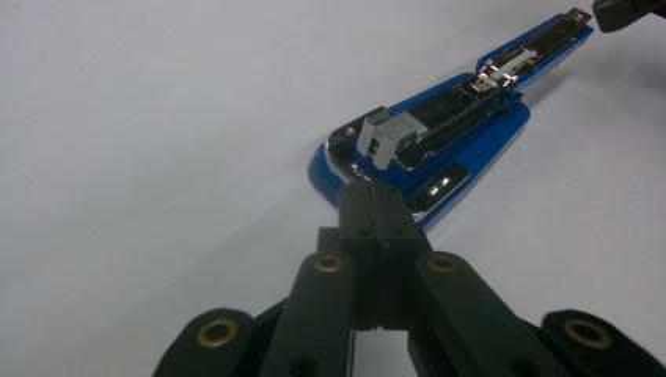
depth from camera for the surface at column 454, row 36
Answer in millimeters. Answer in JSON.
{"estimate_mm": 256}
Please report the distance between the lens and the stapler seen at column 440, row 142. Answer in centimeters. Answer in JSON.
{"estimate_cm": 14.3}
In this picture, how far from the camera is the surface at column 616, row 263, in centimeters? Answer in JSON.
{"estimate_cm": 15.3}
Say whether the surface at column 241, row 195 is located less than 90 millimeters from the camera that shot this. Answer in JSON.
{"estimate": false}
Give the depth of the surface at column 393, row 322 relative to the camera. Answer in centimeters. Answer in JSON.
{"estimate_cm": 7.9}
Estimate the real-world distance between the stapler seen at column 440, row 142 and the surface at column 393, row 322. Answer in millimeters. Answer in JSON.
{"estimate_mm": 87}
